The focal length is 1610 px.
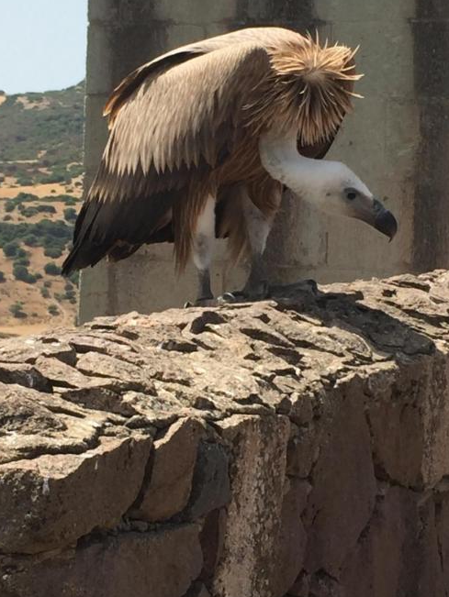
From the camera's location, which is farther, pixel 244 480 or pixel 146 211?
pixel 146 211

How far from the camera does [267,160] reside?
5124 millimetres

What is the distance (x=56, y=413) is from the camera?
2.43 m

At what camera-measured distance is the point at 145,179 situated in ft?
18.5

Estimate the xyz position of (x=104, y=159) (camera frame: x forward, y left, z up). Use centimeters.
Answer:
(598, 44, 52)

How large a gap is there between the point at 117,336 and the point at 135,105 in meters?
2.75

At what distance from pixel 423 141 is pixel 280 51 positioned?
361 cm

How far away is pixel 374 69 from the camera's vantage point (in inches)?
338

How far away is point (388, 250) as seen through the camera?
8722 millimetres

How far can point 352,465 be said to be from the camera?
3303 millimetres

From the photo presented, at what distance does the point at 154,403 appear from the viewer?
260 cm

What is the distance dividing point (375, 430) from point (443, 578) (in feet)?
2.04

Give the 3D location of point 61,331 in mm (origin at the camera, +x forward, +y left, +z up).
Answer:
(3027, 304, -62)

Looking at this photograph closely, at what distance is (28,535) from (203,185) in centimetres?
333

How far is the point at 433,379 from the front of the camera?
12.4 feet

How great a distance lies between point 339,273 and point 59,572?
22.0 feet

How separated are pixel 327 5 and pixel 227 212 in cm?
323

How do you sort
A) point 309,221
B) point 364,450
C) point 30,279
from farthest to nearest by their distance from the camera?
point 30,279, point 309,221, point 364,450

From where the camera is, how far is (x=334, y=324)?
3808mm

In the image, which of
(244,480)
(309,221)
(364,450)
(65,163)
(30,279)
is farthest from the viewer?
(65,163)

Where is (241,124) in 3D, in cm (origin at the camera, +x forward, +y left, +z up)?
(511, -6, 55)

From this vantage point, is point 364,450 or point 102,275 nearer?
point 364,450

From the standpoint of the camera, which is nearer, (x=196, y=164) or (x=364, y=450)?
(x=364, y=450)
